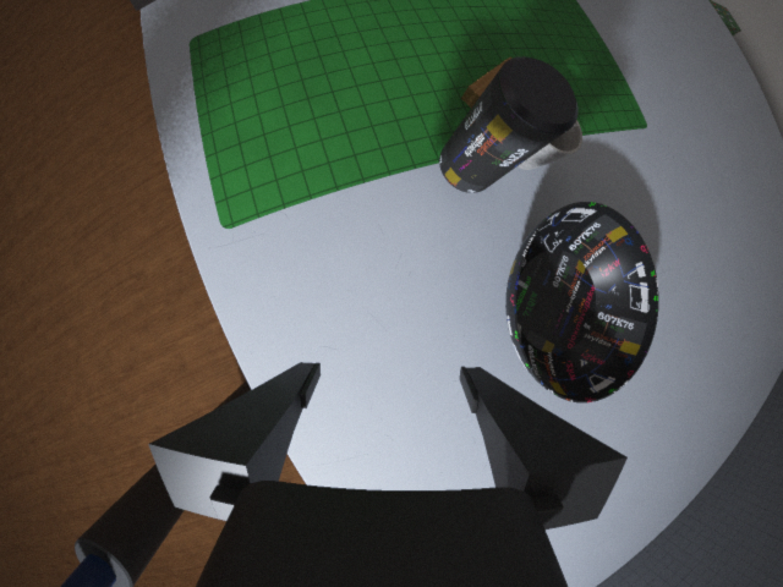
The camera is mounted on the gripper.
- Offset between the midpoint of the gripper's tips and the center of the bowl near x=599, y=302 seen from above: 175 millimeters
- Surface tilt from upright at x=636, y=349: 13°
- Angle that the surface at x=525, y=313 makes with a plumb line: 90°
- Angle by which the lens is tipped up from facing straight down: 8°
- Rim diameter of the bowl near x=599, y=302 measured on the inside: 157 millimeters
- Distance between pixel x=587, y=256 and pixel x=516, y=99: 196 millimeters
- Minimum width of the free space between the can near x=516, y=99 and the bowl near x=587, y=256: 43 millimeters
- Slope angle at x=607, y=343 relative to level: 55°
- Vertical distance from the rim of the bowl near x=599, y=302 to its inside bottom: 59 millimeters
